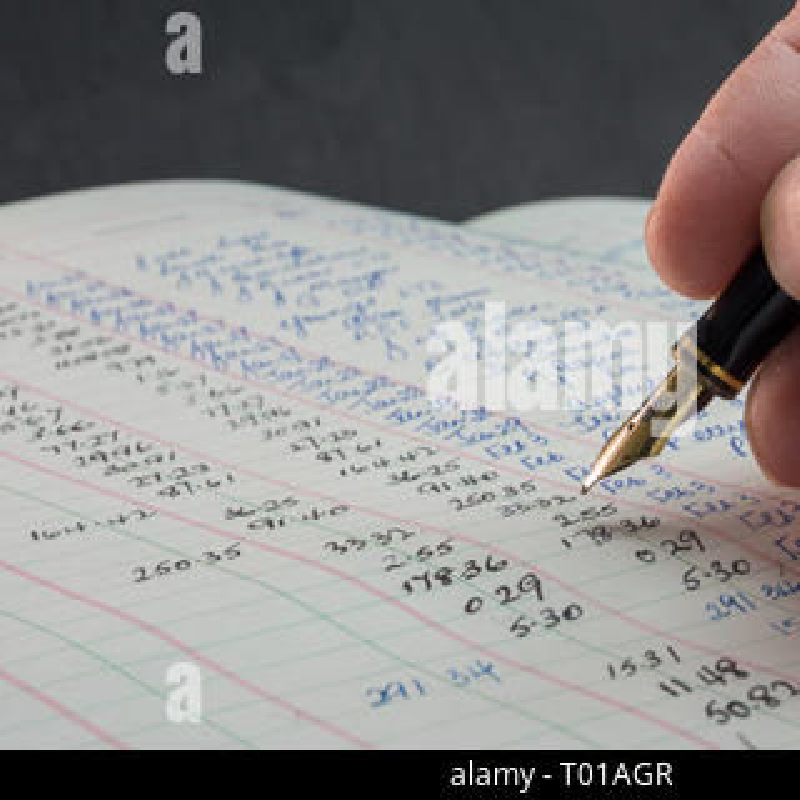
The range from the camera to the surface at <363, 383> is 39.8 centimeters.
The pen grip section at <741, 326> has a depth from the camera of 32.9 centimeters.
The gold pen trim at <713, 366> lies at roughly 33.2 centimeters from the camera.
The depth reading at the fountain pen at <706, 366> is 33.2 centimeters.
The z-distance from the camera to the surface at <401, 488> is 35.4 centimeters.
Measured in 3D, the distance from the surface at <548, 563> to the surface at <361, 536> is 2.7 centimeters.
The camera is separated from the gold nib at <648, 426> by 34.2 centimeters.
